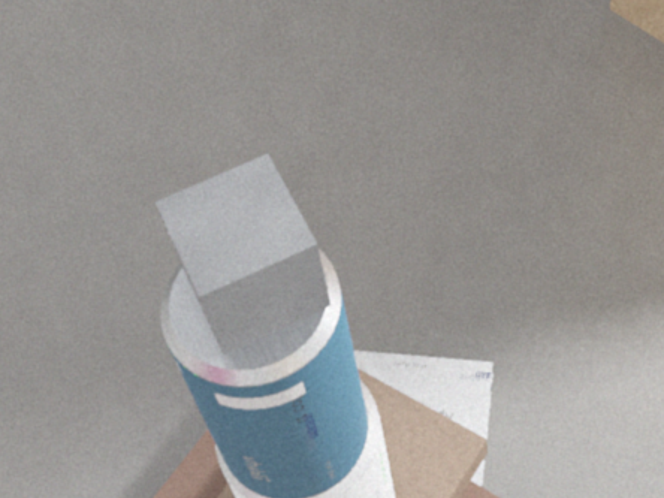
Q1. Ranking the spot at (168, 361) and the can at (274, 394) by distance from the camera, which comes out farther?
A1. the spot at (168, 361)

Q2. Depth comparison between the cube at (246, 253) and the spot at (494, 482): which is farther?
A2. the spot at (494, 482)

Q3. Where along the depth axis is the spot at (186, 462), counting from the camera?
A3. roughly 69.6 centimetres

